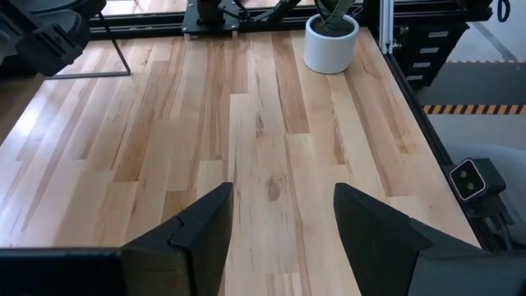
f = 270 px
Operator: sideways + vertical offset from gripper axis to the plant pot at pixel x=330, y=44
A: right by 0.105m, down by 0.071m
B: left by 0.105m, up by 0.071m
C: left by 0.105m, down by 0.071m
D: right by 0.105m, up by 0.071m
Robot: D
Operator: The plant pot at pixel x=330, y=44: still ahead of the fingertips after they advance 1m in the direction they face?
A: No
B: Yes
Robot: A
